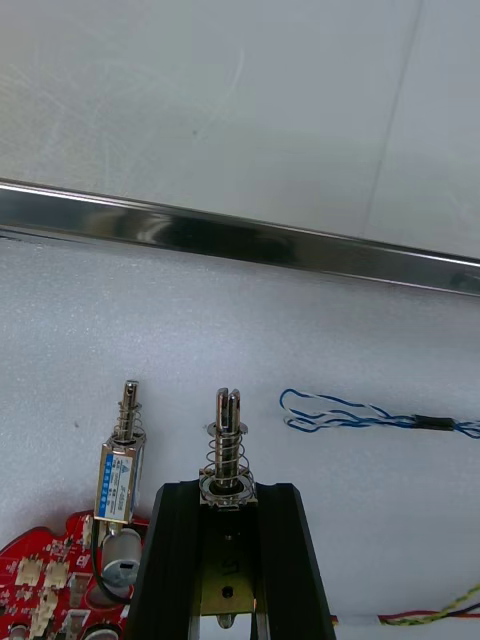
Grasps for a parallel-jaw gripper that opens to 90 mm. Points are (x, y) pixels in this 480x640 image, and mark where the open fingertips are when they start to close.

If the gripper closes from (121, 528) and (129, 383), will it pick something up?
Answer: No

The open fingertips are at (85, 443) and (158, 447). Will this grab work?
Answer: Yes

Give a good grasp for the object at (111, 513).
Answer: [[74, 438], [170, 446]]

